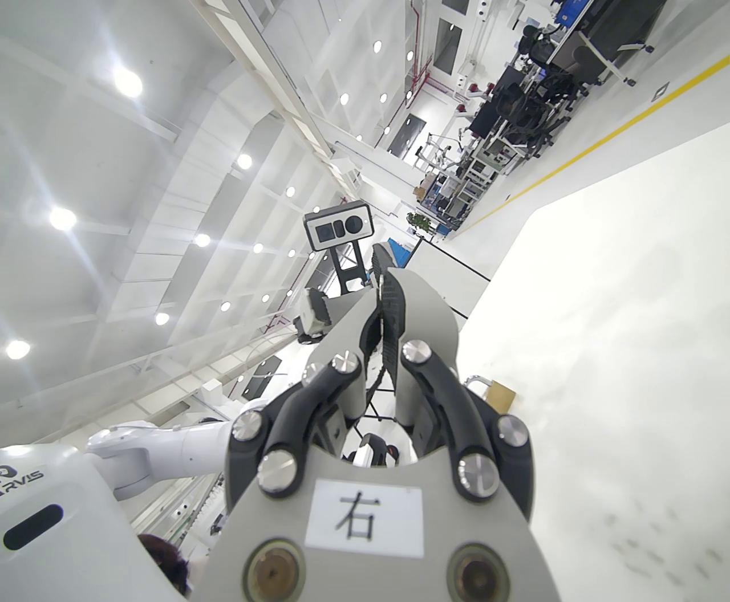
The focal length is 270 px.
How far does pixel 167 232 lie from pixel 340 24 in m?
3.85

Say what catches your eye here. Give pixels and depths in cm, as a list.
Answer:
- brass padlock [498, 393]: 34.1 cm

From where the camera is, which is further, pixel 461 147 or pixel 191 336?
pixel 461 147

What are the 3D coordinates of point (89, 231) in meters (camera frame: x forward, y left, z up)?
(2.682, 2.904, 0.519)

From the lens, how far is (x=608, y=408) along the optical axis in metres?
0.21

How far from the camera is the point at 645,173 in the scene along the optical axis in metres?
0.31

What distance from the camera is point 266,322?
6664mm

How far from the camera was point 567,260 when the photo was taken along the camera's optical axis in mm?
383

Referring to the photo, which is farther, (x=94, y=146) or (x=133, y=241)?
(x=133, y=241)

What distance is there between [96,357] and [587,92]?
7.29 meters

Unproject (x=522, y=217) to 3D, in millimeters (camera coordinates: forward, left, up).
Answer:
(3004, -1781, 718)

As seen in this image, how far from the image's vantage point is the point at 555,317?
0.34 metres

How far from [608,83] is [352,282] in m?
4.12

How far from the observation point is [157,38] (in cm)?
227.2

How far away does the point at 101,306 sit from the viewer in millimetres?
3151

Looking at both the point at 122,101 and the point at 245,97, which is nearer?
the point at 122,101

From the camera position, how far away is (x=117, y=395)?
3898 millimetres

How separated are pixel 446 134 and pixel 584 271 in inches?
253.04
